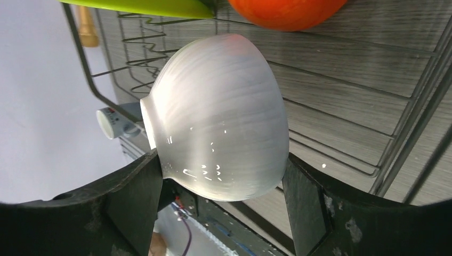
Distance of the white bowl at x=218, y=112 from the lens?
About 4.5in.
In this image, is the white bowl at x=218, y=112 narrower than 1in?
No.
